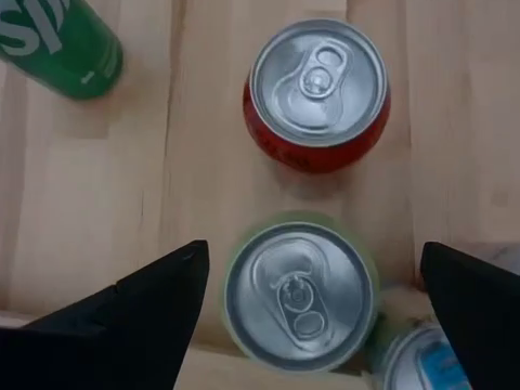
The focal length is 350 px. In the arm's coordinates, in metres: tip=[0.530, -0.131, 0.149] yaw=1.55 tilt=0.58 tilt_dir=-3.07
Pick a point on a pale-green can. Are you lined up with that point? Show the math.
Pale-green can: pixel (301, 291)
Where the gripper would land: (318, 263)
Error right in the picture: about -0.007 m
Error up in the picture: about -0.010 m
Picture right, in the arm's axes = (cos(yaw), sin(yaw)) = (cos(1.55), sin(1.55)) = (0.021, 1.000)
Picture up, in the arm's axes = (-sin(yaw), cos(yaw)) = (-1.000, 0.021)
Move = error right * picture right + error up * picture up = -0.007 * (0.021, 1.000) + (-0.010) * (-1.000, 0.021) = (0.010, -0.007) m
Target = tip + move = (0.530, -0.131) + (0.010, -0.007) = (0.540, -0.138) m
Distance to move = sqrt(0.010^2 + (-0.007)^2) = 0.012 m
Lined up (within 0.02 m)? 0.012 < 0.02, so yes
